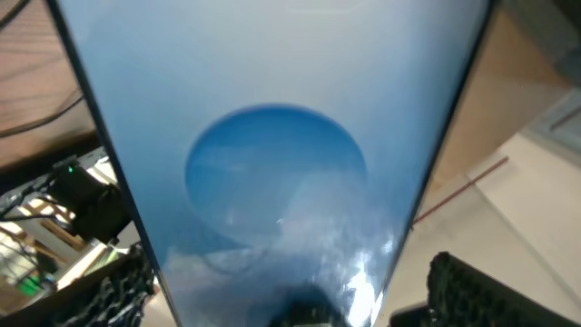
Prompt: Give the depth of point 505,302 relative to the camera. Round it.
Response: It's roughly 6 cm from the lens.

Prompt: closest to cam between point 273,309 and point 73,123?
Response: Going with point 273,309.

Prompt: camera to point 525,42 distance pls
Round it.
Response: Depth: 75 cm.

